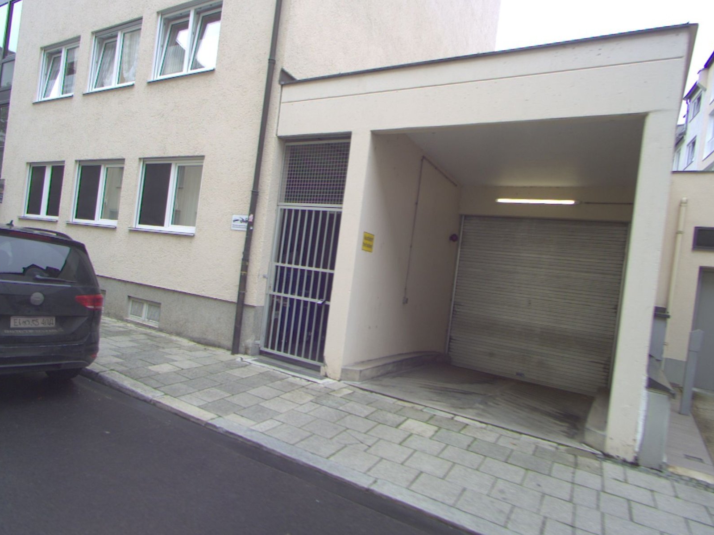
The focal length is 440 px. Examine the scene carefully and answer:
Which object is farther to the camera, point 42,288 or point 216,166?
point 216,166

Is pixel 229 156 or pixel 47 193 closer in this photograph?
pixel 229 156

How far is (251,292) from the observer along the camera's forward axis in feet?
22.1

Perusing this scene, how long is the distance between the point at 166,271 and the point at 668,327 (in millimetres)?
9069

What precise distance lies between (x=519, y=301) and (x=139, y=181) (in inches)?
316

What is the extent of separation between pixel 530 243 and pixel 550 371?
2531 mm

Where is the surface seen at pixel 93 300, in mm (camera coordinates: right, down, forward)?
(-2826, 338, 4565)

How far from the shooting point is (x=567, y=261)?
29.7 feet

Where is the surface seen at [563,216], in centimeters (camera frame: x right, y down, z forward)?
(406, -96, 898)

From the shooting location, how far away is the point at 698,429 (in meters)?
5.58

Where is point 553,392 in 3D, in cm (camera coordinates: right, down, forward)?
(337, 207, 772)

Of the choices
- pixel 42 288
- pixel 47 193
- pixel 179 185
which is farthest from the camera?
pixel 47 193

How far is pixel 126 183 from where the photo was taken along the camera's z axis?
8.44 m

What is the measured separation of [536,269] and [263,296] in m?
5.75

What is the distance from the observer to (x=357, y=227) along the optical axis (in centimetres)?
599

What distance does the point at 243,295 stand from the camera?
665 cm

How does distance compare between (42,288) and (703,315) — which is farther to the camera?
(703,315)

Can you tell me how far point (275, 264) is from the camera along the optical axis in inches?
268

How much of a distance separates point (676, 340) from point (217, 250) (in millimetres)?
8452

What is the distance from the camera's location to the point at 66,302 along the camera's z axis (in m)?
4.09

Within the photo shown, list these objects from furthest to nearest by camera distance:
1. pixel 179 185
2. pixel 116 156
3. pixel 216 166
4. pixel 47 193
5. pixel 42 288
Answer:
pixel 47 193 > pixel 116 156 > pixel 179 185 > pixel 216 166 > pixel 42 288

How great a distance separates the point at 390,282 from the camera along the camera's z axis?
7.05 metres

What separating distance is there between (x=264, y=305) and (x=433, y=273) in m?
3.61
